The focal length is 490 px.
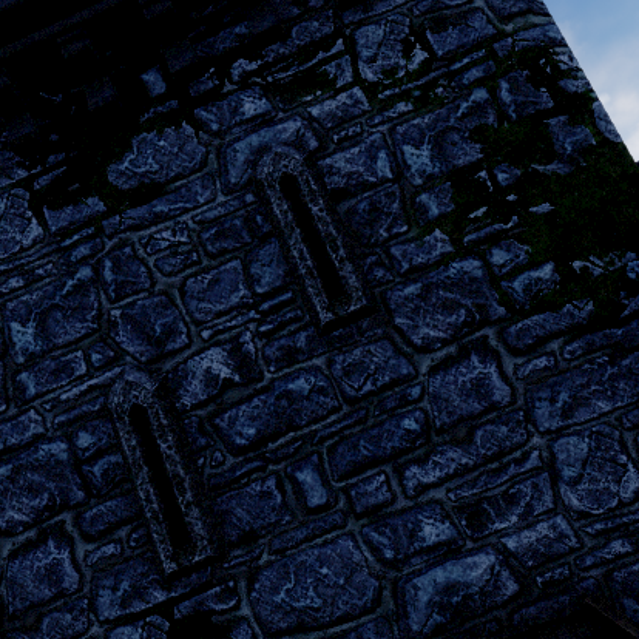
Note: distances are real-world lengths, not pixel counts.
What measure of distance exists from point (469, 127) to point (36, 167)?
16.1 feet

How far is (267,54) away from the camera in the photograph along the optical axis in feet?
20.0

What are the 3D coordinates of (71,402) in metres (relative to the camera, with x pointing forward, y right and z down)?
(5.49, -2.58, 0.91)

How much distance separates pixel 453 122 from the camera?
543 cm

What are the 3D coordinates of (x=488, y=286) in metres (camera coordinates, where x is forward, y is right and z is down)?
(4.89, 1.72, -0.32)

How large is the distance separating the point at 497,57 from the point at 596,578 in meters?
5.39

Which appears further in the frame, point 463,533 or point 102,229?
point 102,229

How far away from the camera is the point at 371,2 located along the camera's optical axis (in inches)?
237

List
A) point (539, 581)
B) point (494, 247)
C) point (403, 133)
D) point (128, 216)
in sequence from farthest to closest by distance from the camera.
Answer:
1. point (128, 216)
2. point (403, 133)
3. point (494, 247)
4. point (539, 581)

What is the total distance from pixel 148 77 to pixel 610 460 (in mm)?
6496

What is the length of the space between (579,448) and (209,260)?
4238 mm

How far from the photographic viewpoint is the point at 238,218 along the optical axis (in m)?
5.65

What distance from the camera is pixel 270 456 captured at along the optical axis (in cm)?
490

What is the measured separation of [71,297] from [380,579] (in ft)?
14.5

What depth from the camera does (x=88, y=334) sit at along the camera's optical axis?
18.5 ft

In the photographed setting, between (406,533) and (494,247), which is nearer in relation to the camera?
(406,533)

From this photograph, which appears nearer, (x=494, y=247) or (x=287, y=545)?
(x=287, y=545)

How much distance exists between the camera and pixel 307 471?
4.78 metres

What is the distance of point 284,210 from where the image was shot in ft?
17.8

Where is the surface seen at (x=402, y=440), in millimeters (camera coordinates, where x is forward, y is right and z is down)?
(4671, 821, 1199)

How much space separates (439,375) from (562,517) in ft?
5.77

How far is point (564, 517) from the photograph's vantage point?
13.7 feet

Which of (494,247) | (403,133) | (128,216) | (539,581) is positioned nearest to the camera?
(539,581)
